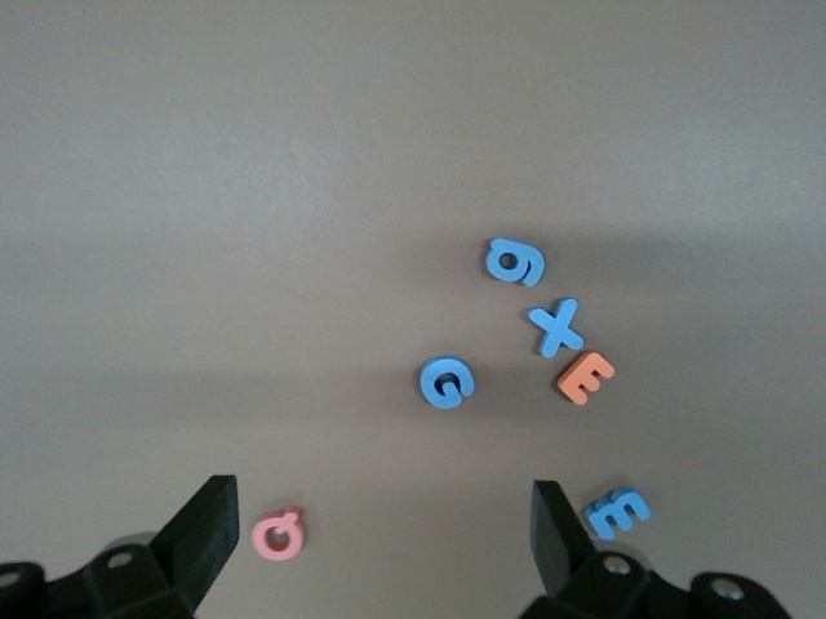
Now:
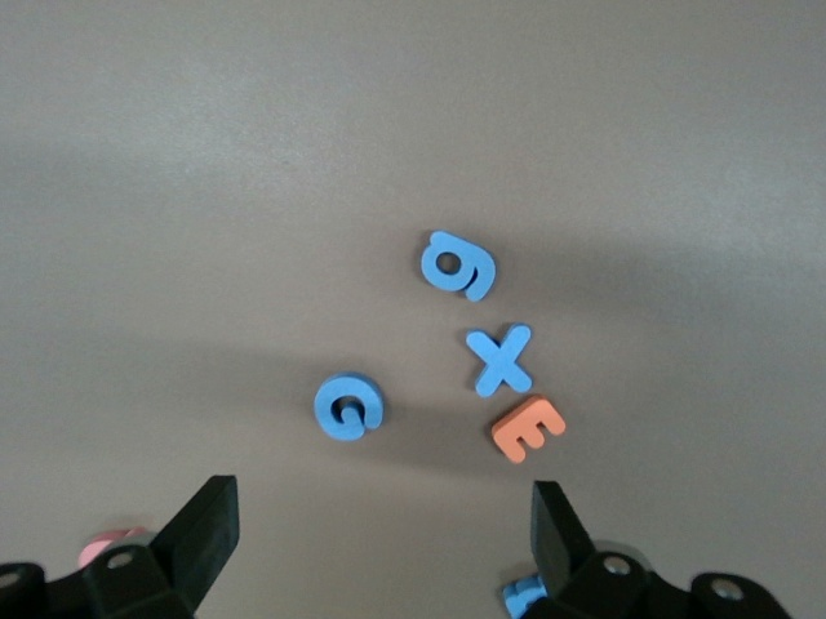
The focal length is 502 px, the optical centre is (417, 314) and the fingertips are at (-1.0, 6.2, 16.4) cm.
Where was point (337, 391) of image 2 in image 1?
[437, 371]
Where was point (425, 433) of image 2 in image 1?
[507, 393]
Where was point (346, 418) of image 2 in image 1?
[447, 391]
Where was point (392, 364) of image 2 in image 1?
[475, 343]
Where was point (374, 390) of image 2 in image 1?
[465, 365]
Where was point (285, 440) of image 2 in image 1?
[401, 417]
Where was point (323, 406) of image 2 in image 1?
[428, 385]
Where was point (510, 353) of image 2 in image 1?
[564, 321]
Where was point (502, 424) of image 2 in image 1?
[566, 377]
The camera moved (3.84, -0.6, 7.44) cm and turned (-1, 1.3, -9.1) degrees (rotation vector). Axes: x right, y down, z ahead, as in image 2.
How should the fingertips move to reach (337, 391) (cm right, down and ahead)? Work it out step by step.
Same point in image 1: (437, 371)
Lens distortion: small
With the camera's turn undone = (437, 371) rotated by (1, -1.3, 9.1) degrees = (417, 364)
Parallax in x = 417 - 337 = 80 px
Pixels from centre = 417 - 417 = 0 px
Depth = (focal length * move right - pixels from centre * move ahead) / parallax = (502 * 3.84 - 0 * 7.44) / 80 = (1927.68 - 0) / 80 = 1927.68 / 80 = 24.1 cm
Right of the camera = (x - centre x) * depth / focal length = (337 - 417) * 24.1 / 502 = -3.8 cm
Down from the camera = (y - centre y) * depth / focal length = (391 - 314) * 24.1 / 502 = 3.7 cm
From the fingertips = (right, down, depth) - fingertips = (-3.8, 3.7, 24.1) - (-1.0, 6.2, 16.4) = (-2.8, -2.5, 7.7) cm
Between the fingers? no
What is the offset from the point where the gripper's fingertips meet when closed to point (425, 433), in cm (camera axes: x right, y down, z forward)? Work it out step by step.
Same point in image 1: (507, 393)
Lens distortion: small
With the camera's turn undone = (507, 393) rotated by (1, -1.3, 9.1) degrees = (482, 396)
Parallax in x = 482 - 425 = 57 px
Pixels from centre = 482 - 417 = 65 px
Depth = (focal length * move right - pixels from centre * move ahead) / parallax = (502 * 3.84 - 65 * 7.44) / 57 = (1927.68 - 483.6) / 57 = 1444.08 / 57 = 25.3 cm
Right of the camera = (x - centre x) * depth / focal length = (425 - 417) * 25.3 / 502 = 0.4 cm
Down from the camera = (y - centre y) * depth / focal length = (433 - 314) * 25.3 / 502 = 6.0 cm
From the fingertips = (right, down, depth) - fingertips = (0.4, 6.0, 25.3) - (-1.0, 6.2, 16.4) = (1.4, -0.2, 8.9) cm
Between the fingers? no
